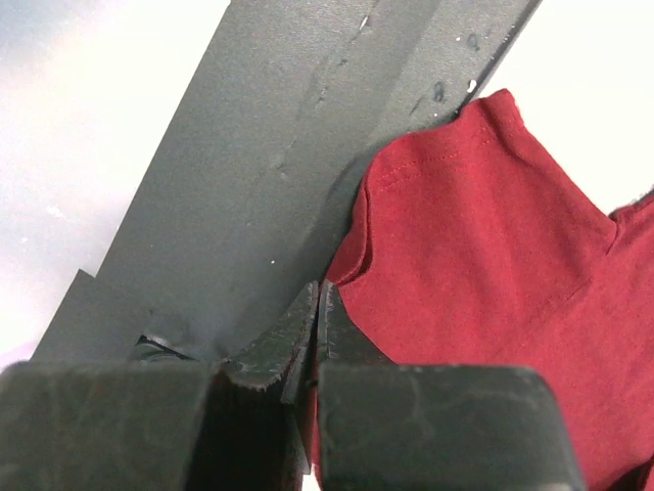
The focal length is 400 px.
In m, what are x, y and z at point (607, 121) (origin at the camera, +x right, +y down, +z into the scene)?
(0.138, -0.062, 0.201)

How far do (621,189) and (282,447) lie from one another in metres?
0.228

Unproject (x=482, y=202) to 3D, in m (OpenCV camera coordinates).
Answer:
(0.075, -0.021, 0.203)

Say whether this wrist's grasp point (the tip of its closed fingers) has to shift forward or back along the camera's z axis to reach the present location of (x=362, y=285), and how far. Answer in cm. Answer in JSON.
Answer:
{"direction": "forward", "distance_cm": 6.4}

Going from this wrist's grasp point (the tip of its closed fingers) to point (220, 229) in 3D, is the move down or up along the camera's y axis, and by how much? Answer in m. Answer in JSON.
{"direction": "up", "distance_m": 0.025}

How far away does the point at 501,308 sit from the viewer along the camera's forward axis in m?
0.224

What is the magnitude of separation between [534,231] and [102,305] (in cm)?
23.4

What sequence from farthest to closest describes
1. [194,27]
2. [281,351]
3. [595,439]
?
[595,439], [194,27], [281,351]

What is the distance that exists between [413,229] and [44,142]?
18.4cm

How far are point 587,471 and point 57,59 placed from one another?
14.90 inches

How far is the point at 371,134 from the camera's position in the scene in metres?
0.196

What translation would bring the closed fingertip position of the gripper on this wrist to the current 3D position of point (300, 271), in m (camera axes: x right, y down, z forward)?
(-0.013, -0.004, 0.064)

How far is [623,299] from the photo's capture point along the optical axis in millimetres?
227

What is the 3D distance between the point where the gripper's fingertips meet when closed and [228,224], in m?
0.079

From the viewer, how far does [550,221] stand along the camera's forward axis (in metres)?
0.211

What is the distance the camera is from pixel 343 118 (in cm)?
19.3

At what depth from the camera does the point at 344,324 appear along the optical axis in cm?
10.1

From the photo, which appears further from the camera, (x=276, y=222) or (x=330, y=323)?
(x=276, y=222)

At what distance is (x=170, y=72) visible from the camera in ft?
0.600

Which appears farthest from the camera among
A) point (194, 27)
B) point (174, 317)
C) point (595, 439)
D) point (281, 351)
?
point (595, 439)

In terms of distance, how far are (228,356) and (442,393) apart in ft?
0.692

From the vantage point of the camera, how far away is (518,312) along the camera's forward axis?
0.226 m

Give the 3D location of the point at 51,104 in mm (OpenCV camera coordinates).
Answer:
(-132, -64, 184)

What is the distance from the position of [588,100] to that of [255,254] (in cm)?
18.4

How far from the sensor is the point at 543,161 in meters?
0.199

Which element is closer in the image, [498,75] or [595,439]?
[498,75]

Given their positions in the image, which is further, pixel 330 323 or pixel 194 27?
pixel 194 27
